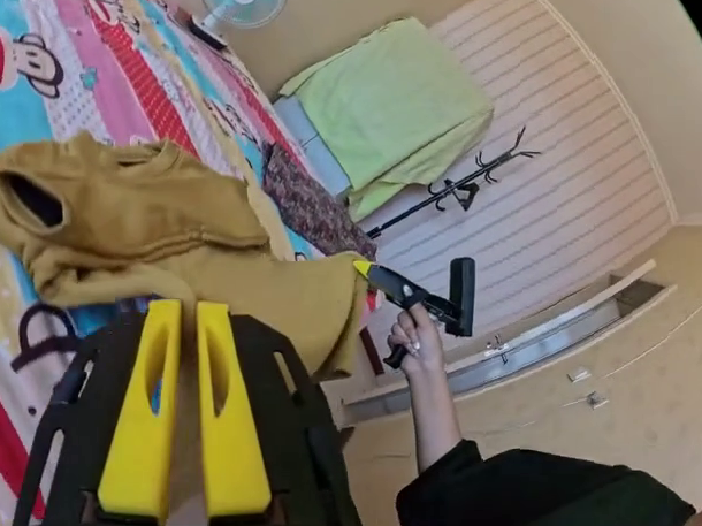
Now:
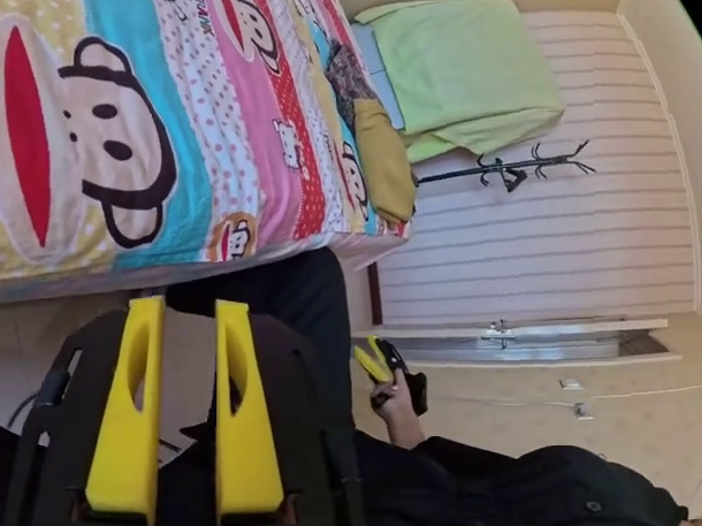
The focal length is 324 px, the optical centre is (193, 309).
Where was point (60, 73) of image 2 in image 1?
[13, 367]
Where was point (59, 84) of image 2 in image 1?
[16, 381]
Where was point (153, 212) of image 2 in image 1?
hidden
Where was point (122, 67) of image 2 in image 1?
[65, 330]
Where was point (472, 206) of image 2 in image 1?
[435, 234]
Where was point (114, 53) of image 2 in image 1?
[55, 314]
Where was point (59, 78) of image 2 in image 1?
[14, 374]
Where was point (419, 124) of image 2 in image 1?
[365, 177]
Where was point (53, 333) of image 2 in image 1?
hidden
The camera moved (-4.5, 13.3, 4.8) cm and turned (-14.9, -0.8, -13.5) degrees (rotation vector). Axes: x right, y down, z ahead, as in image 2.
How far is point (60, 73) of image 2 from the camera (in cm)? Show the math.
Match in image 1: (13, 367)
Lens distortion: too large to triangulate
Estimated depth ≈ 20.1 cm
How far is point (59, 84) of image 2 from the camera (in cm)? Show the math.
Match in image 1: (16, 381)
Lens distortion: too large to triangulate
Estimated depth ≈ 20.1 cm
